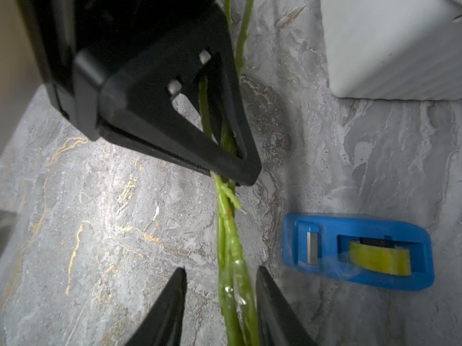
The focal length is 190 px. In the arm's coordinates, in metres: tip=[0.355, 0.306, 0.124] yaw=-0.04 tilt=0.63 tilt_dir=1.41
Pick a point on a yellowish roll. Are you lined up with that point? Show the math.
Yellowish roll: at (383, 260)
Going straight down, the gripper lands at: (220, 269)
Error right in the image ≈ 0.133 m
Error up in the image ≈ -0.006 m, ignoring height (the point only appears above the landing spot because of the viewpoint)
Image right, in the arm's axes = (cos(yaw), sin(yaw)) = (cos(-0.04), sin(-0.04)) = (0.999, -0.040)
Image up, in the arm's axes = (-sin(yaw), cos(yaw)) = (0.040, 0.999)
Move = error right × image right + error up × image up = 0.133 × (0.999, -0.040) + (-0.006) × (0.040, 0.999) = (0.133, -0.011) m
Goal = tip + move = (0.355, 0.306) + (0.133, -0.011) = (0.488, 0.295) m
Length of the move = √(0.133² + (-0.011)²) = 0.133 m
Lined up (within 0.02 m)? 0.133 ≥ 0.02, so no
